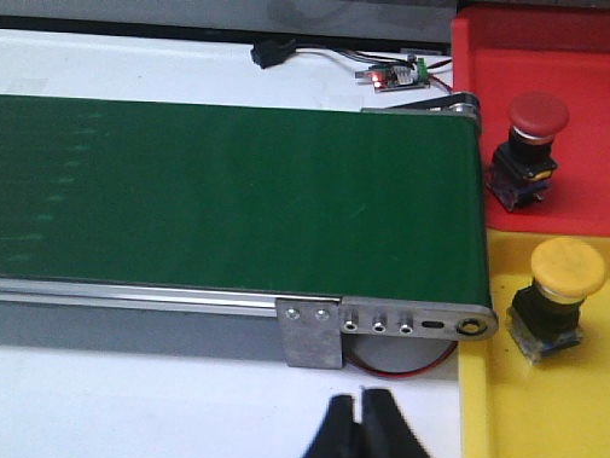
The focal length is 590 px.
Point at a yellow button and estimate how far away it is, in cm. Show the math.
Location: (567, 266)
Edges: (553, 238), (583, 298)
Apparent size = sqrt((583 - 553)**2 + (298 - 238)**2) = 67 px
Real size ~ 3.6 cm
Distance = focal length * real size / apparent size = 590 * 3.6 / 67 = 31.7 cm
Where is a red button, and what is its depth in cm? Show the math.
Location: (536, 114)
Edges: (509, 114), (568, 114)
Apparent size = 568 - 509 = 59 px
Real size ~ 3.6 cm
Distance = focal length * real size / apparent size = 590 * 3.6 / 59 = 36.0 cm
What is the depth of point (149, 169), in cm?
35.6
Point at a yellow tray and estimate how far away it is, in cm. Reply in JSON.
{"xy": [604, 450], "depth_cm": 32.6}
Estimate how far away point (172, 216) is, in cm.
33.4
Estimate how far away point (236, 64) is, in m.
0.545
